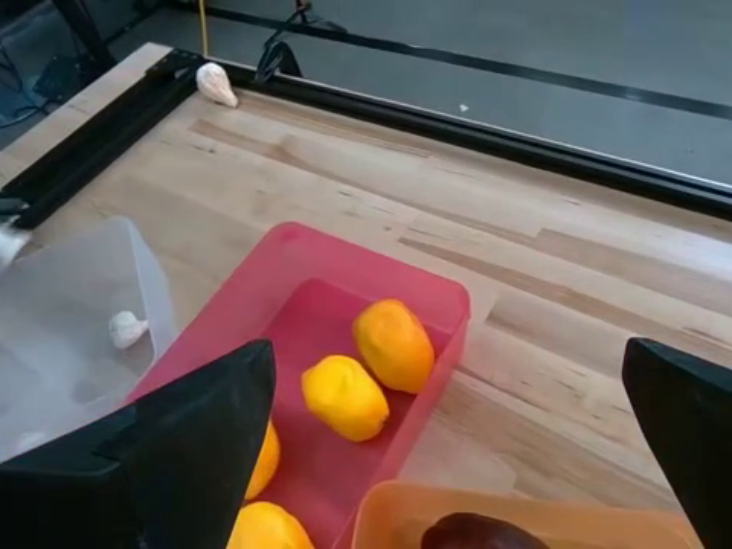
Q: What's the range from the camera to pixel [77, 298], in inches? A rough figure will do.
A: 20in.
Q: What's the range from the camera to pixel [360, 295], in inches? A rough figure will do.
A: 17in.
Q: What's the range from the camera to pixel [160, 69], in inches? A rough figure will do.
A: 29in.
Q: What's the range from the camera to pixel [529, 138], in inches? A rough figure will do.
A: 20in.
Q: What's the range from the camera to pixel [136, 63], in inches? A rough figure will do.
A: 31in.
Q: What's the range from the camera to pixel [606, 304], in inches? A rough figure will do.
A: 15in.
